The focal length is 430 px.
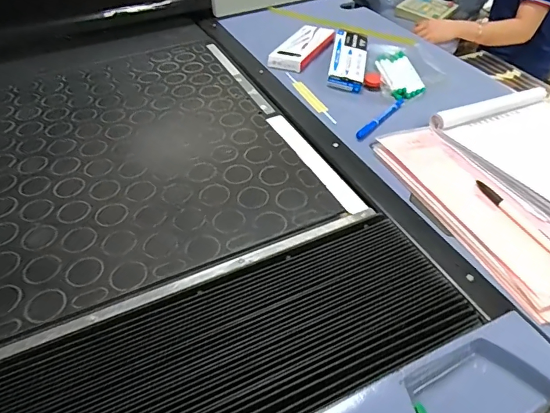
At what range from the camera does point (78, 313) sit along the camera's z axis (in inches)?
17.67

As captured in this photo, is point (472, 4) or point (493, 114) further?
point (472, 4)

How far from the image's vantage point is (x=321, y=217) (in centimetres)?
54.5

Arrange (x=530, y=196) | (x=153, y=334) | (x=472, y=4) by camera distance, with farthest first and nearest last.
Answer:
(x=472, y=4), (x=530, y=196), (x=153, y=334)

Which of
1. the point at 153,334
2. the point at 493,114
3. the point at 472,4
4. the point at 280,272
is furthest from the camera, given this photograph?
the point at 472,4

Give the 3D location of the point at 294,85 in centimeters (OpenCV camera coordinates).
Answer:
(3.7, -22.6, 79.8)

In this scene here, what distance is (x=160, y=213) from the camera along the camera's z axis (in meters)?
0.556

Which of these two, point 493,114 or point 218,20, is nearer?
point 493,114

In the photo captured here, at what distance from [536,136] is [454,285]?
341mm

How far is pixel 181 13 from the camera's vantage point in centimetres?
103.8

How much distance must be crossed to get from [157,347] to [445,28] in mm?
1354

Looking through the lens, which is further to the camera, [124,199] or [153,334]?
[124,199]

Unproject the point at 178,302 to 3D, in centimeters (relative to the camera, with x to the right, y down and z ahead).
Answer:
(-10.3, 10.1, 45.2)

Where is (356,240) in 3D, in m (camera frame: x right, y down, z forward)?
(0.096, 0.040, 0.505)

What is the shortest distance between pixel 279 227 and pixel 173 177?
183 mm

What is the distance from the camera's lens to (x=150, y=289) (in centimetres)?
46.7

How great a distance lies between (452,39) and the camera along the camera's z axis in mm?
1381

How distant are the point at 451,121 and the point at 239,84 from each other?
39.0 cm

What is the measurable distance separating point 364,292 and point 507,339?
0.464 ft

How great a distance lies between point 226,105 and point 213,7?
1.413 ft

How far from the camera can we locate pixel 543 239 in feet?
1.585

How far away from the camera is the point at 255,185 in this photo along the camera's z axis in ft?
1.953

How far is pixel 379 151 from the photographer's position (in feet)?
2.039
